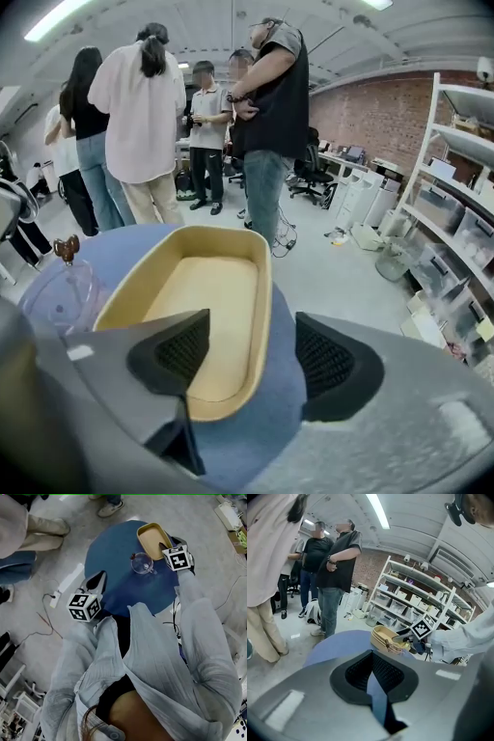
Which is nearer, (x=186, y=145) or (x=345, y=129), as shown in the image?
(x=186, y=145)

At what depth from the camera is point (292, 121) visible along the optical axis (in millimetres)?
448

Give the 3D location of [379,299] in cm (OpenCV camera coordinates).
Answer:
(101.4, 41.3, 84.7)

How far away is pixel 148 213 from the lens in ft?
2.525

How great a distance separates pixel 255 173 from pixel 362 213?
5.378 feet

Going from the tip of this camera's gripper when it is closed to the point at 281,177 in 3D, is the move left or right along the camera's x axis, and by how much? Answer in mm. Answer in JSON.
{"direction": "right", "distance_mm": 157}

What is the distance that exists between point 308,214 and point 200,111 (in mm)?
1676

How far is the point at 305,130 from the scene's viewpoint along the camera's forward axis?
0.486m

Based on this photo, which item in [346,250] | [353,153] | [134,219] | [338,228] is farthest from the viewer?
[353,153]

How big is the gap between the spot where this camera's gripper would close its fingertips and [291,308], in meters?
0.865

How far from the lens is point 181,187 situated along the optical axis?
70.47 inches

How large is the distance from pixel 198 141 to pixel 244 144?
1013 mm

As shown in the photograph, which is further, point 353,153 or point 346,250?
point 353,153

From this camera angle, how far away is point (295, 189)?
229.6 cm

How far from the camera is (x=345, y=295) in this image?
918 mm

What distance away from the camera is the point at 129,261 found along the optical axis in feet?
0.679

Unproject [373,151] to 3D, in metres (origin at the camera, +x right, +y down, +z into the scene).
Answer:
(2.008, -1.525, 1.589)

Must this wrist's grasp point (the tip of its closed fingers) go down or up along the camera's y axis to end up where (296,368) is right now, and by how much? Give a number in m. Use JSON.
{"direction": "down", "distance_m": 0.069}

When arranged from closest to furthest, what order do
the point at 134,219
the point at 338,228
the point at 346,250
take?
1. the point at 134,219
2. the point at 346,250
3. the point at 338,228

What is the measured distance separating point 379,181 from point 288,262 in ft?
4.874

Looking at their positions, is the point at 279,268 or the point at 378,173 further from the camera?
the point at 378,173

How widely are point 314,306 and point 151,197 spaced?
4.028 ft

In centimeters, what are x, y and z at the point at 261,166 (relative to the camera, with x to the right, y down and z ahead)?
(5.8, -34.2, 56.9)

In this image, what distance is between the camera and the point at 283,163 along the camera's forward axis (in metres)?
0.561

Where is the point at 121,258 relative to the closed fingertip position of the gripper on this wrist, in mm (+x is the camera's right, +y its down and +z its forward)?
(-215, -29, 101)

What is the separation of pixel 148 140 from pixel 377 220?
2.410 meters

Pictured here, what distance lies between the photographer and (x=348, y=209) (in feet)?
4.993
